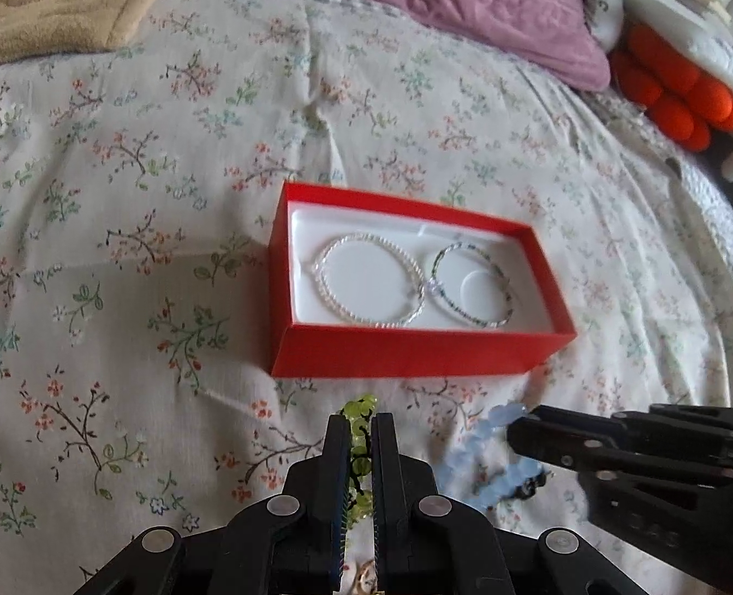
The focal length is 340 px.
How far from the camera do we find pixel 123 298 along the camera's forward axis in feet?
0.662

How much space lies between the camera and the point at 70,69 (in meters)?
0.266

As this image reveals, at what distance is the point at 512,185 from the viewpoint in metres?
0.383

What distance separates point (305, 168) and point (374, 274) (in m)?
0.123

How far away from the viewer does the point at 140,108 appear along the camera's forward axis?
286 mm

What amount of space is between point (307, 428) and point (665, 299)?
44.1 cm

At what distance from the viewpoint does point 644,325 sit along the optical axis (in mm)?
349

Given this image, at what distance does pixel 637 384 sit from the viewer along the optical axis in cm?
30.3

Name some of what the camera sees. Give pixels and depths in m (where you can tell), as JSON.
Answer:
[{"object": "pale blue bead bracelet", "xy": [475, 440]}, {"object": "orange plush", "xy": [677, 96], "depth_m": 0.643}, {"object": "red box", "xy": [410, 353], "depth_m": 0.205}, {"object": "purple pillow", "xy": [448, 4], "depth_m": 0.520}, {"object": "green bead bracelet", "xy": [360, 408]}]

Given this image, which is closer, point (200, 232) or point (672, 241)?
point (200, 232)

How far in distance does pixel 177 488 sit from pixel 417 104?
40.0 centimetres

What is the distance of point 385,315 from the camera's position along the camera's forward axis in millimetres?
215

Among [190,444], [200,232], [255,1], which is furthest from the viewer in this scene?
[255,1]

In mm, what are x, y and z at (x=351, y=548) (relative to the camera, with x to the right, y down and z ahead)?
(-8, 128, 176)

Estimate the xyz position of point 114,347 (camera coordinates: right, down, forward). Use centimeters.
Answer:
(-13.8, 2.6, 18.7)

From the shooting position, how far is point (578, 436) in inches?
5.66

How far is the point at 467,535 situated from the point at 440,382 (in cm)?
18.1

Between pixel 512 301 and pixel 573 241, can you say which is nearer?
pixel 512 301
